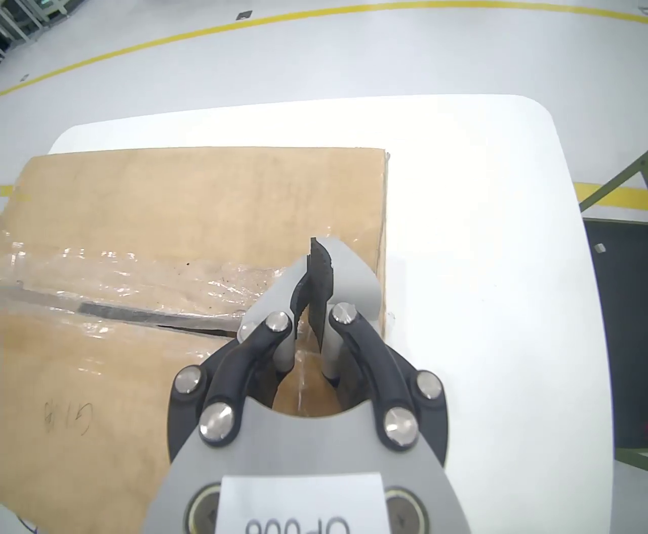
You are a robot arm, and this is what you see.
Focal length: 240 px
What's the distance to point 468,144 from the camera position? (in cm) 32.5 centimetres
What distance separates point 295,56 from point 400,341? (in cm) 178.9 centimetres
Length of the straight line joining point 498,225 and point 271,121? (in cm) 37.6 centimetres
